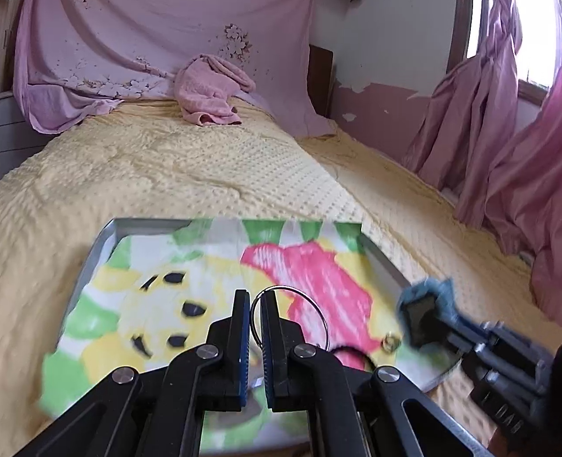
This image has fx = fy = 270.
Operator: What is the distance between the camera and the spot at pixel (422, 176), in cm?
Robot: about 97.9 centimetres
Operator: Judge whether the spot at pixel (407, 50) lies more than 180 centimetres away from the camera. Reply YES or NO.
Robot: NO
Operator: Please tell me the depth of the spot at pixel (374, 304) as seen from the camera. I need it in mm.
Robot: about 309 millimetres
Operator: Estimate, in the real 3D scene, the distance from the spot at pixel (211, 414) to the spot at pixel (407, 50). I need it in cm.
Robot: about 152.3 centimetres
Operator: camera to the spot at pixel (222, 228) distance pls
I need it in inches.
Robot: about 12.8 inches
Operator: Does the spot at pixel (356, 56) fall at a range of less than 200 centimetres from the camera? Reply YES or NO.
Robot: YES
